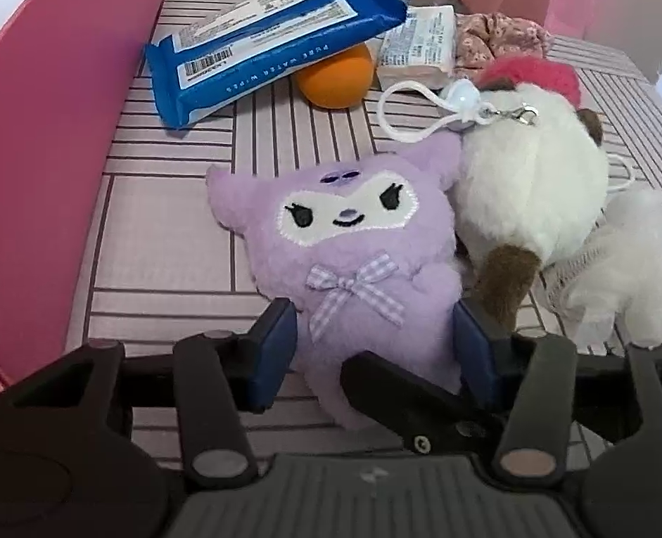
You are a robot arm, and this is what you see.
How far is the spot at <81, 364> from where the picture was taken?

Roughly 9.0 cm.

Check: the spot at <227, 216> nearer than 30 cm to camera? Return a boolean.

True

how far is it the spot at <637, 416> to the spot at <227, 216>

About 17.3 cm apart.

